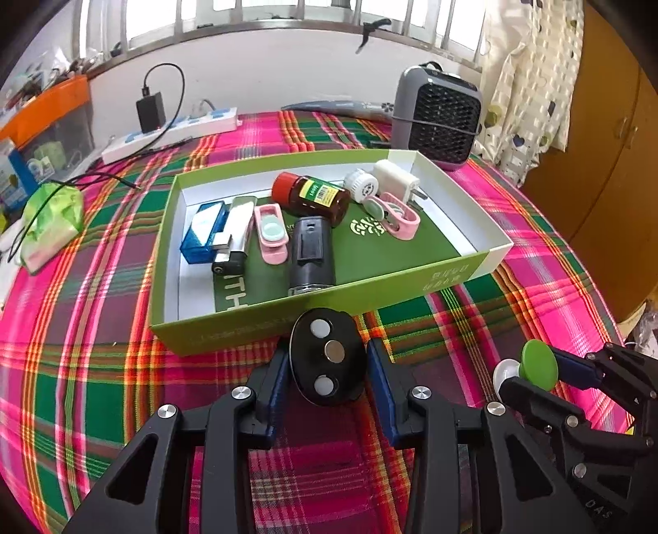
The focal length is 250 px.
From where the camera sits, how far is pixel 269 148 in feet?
0.896

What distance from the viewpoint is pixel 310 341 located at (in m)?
0.106

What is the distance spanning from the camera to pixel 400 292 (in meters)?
0.142

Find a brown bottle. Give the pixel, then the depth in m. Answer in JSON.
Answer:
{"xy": [313, 199], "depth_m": 0.173}

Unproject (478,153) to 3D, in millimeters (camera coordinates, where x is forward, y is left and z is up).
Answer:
(476, -362, 301)

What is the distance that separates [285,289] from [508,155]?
98.5 centimetres

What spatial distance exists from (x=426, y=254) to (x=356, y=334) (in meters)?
0.104

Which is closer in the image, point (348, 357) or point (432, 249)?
point (348, 357)

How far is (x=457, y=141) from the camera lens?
25.2 cm

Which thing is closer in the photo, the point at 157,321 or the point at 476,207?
the point at 157,321

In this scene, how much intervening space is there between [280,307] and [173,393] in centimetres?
7.8

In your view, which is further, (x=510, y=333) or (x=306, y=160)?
(x=306, y=160)

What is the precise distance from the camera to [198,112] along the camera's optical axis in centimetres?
31.6

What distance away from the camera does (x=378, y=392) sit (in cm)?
8.8

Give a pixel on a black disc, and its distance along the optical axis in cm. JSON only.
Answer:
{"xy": [328, 356], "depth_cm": 10.3}

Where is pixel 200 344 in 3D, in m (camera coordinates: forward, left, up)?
(0.114, 0.065, -0.033)

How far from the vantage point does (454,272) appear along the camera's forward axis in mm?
148

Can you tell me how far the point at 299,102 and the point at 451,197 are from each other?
49.9cm

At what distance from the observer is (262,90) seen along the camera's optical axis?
0.457 meters
